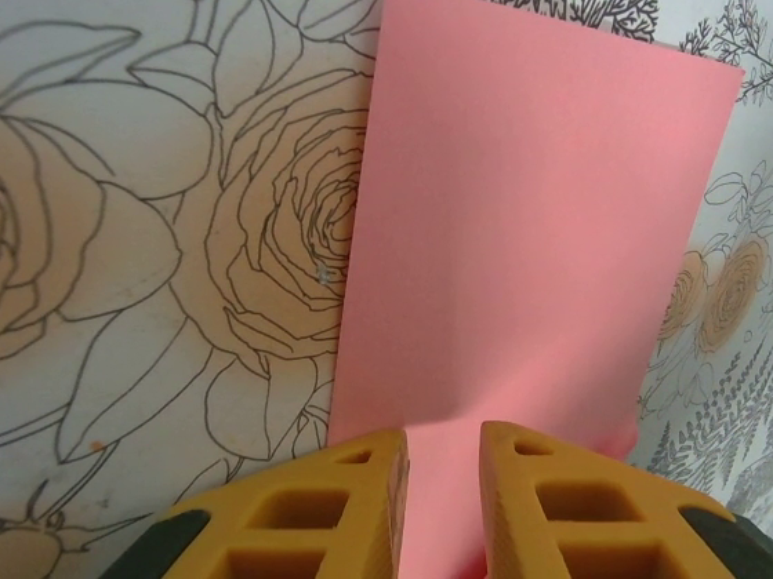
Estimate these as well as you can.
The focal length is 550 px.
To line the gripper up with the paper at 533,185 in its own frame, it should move 0.6 inches to the right and 1.7 inches up.
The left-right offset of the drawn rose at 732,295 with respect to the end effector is 3.6 inches to the right.
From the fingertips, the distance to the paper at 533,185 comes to 1.9 inches.
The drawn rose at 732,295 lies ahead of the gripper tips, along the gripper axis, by 3.1 inches.
